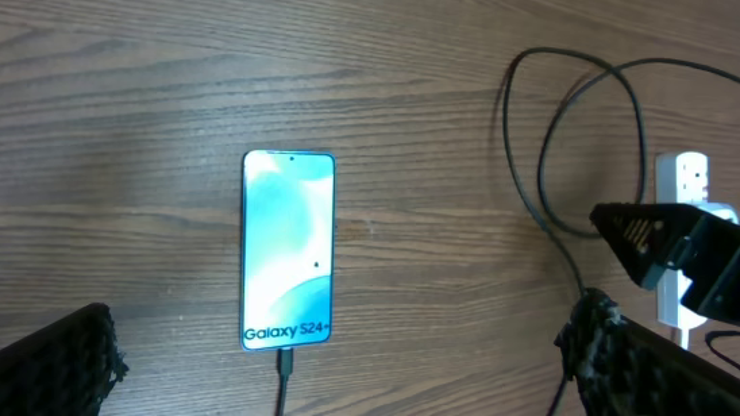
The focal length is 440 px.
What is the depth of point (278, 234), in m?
0.352
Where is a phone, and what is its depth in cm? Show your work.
Position in the image: (289, 177)
Edges: (286, 345), (289, 151)
Apparent span = √((289 - 286)² + (345 - 151)²) = 194 px
True span ≈ 15.8 cm
Depth = focal length · true span / apparent span = 440 · 15.8 / 194 = 35.8 cm
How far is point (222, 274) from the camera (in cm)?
34.4
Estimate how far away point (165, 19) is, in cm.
32.4
